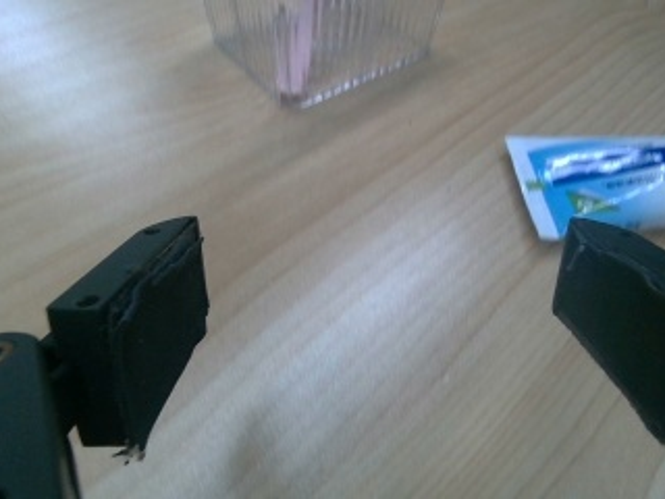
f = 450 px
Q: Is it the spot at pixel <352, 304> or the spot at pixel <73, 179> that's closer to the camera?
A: spot at pixel <352, 304>
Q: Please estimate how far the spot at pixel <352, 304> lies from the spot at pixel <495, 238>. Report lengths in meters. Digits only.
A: 0.068
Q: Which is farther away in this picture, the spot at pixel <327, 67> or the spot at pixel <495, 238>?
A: spot at pixel <327, 67>
